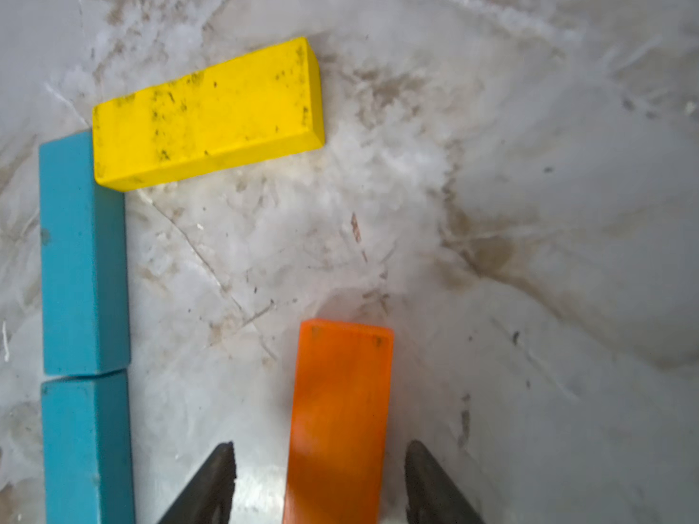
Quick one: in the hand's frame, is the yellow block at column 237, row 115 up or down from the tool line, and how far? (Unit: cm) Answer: Up: 8.6 cm.
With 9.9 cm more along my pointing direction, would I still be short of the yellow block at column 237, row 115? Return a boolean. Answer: False
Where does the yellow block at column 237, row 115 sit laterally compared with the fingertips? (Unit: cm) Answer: Left: 2.9 cm.
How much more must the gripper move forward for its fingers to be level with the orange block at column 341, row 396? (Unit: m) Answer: 0.007 m.
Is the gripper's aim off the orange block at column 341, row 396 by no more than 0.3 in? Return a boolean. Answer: False
